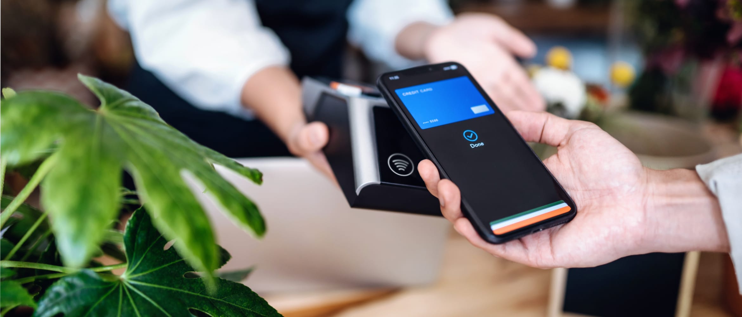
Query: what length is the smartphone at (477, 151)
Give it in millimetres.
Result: roughly 134 millimetres
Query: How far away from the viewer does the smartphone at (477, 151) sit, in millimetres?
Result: roughly 361 millimetres
